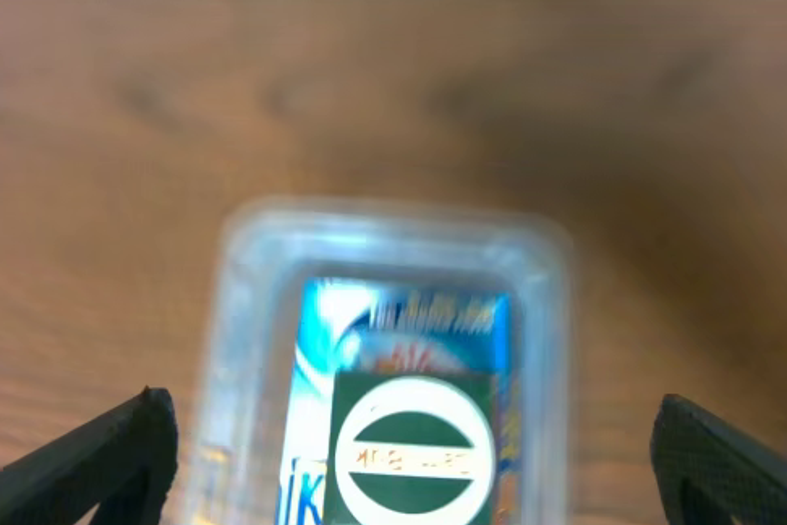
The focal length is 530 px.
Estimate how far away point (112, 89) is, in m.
0.335
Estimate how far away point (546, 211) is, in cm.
30.5
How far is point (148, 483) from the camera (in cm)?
8.6
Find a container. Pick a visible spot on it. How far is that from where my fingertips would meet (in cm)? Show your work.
Where the fingertips would meet: pixel (412, 435), depth: about 9.5 cm
Container: pixel (394, 302), depth: about 27.0 cm
Ahead = object depth - fingertip depth = 27.0 - 9.5 = 17.5 cm
Right of the fingertips: about -0.9 cm
Down from the fingertips: about -0.4 cm
Total distance = sqrt(ahead^2 + right^2 + down^2) = sqrt(17.5^2 + (-0.9)^2 + (-0.4)^2) = 17.5 cm
